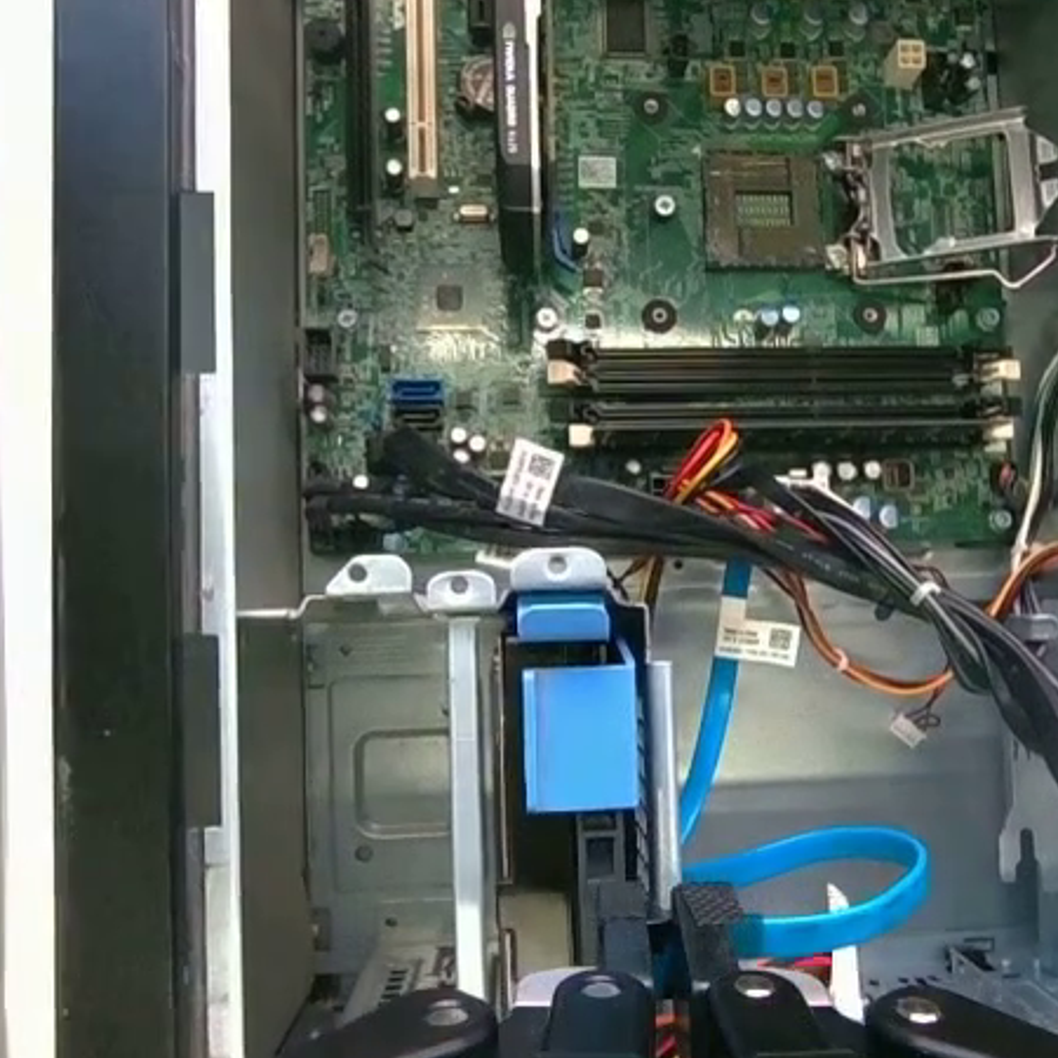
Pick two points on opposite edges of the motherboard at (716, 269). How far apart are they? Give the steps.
True span ≈ 23.4 cm
Edge pixels: (306, 269), (990, 269)
Apparent span = 990 - 306 = 684 px
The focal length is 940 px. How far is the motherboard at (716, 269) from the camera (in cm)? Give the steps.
Depth = focal length × true span / apparent span = 940 × 23.4 / 684 = 32.2 cm
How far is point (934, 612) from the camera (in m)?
0.25
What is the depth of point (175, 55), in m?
0.16
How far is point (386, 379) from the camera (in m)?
0.31
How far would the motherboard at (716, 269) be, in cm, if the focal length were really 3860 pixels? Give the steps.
Depth = focal length × true span / apparent span = 3860 × 23.4 / 684 = 132.1 cm
